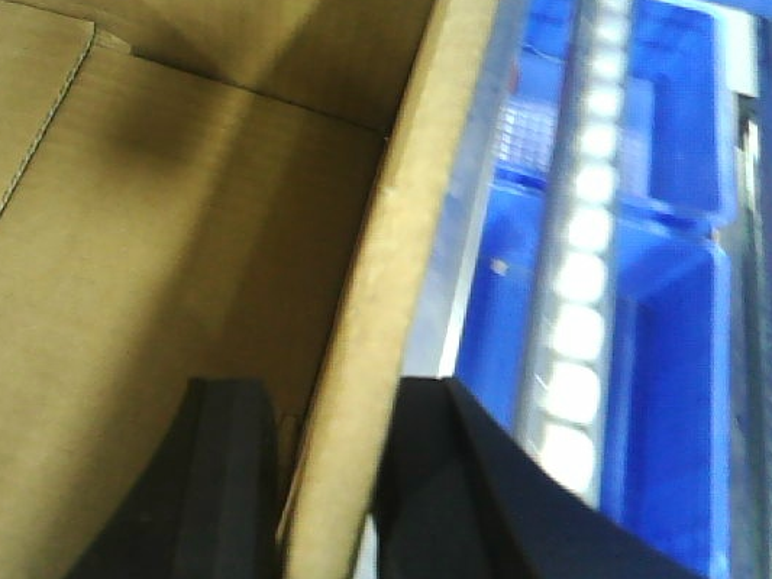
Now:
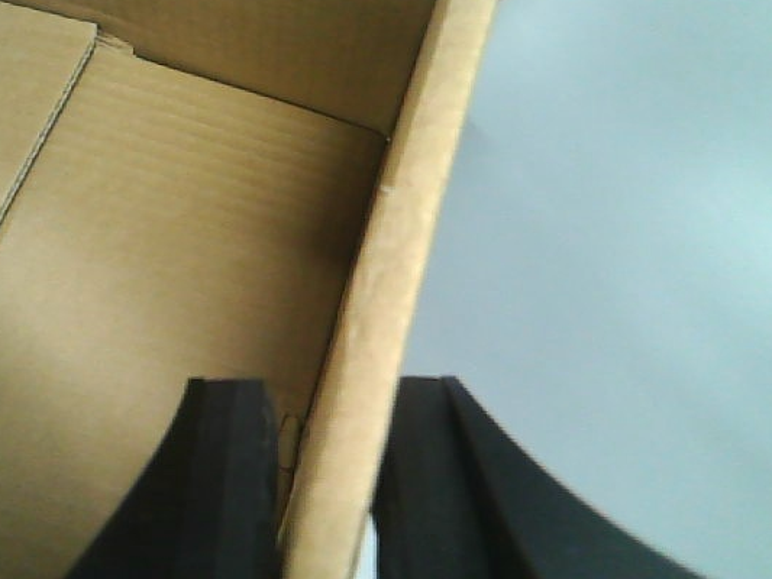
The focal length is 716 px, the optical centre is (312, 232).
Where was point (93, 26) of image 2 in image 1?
[91, 25]
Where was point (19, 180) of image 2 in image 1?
[16, 177]
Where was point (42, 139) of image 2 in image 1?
[40, 137]
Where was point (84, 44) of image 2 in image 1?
[82, 42]
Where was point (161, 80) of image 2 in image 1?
[155, 77]
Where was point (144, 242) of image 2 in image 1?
[139, 238]
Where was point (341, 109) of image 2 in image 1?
[334, 105]
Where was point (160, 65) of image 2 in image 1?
[153, 62]
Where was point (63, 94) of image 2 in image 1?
[56, 91]
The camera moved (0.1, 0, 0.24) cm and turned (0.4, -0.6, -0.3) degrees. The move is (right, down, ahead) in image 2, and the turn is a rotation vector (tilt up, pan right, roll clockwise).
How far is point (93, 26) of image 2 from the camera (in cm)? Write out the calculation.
In image 1: (91, 25)
Lens distortion: small
Corrected for the turn = (91, 25) rotated by (-0.4, 0.6, 0.3) degrees = (101, 30)
Disparity in x = 101 - 93 = 8 px, too small to triangulate
Depth by eye ≈ 33.1 cm
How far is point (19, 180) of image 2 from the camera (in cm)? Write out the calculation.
In image 1: (16, 177)
Lens distortion: small
Corrected for the turn = (16, 177) rotated by (-0.4, 0.6, 0.3) degrees = (25, 181)
Disparity in x = 25 - 19 = 6 px, too small to triangulate
Depth by eye ≈ 31.3 cm
